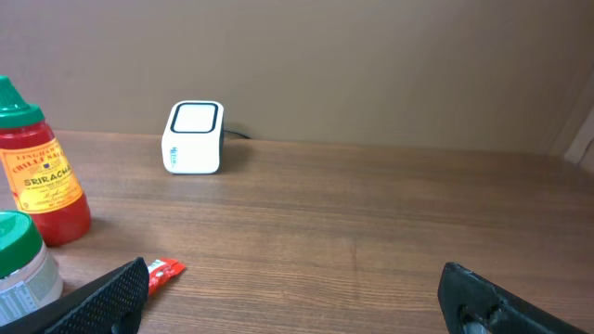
If you edit the photo so the barcode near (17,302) and the thin red packet near (165,268) trade places, would the barcode then be on the left or right of the thin red packet near (165,268)? right
If the image were rotated by 180 degrees, would the barcode lie to the left or right of the white scanner? right
If you read the photo like a line of English text, does the red sauce bottle near (48,194) come after or before the middle? before
Which vertical edge of the picture, left or right, is furthest from the white scanner? right
If the thin red packet near (165,268) is pushed straight away from the red sauce bottle near (48,194), which way does the thin red packet near (165,268) slide in the image, left or right? right
If the white scanner and the thin red packet near (165,268) were towed in a line straight toward the camera, would the thin red packet near (165,268) be in front? yes
